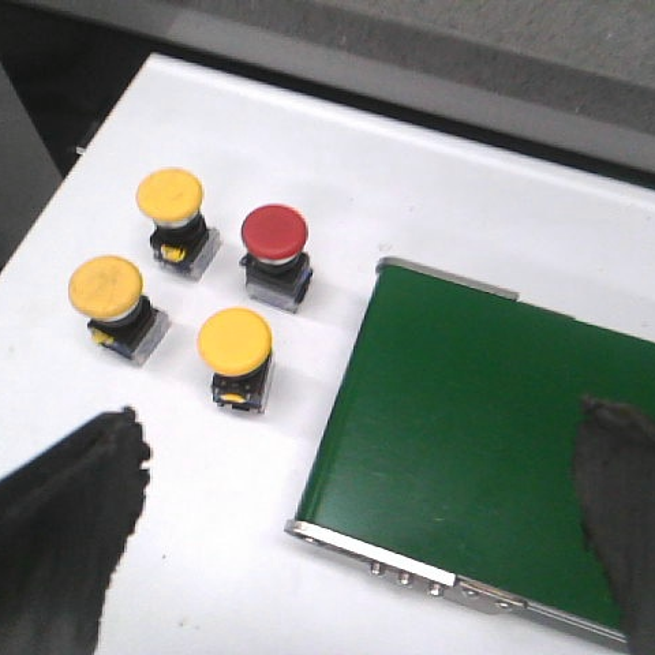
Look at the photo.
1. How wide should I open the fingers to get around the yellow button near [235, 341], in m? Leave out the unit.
0.036
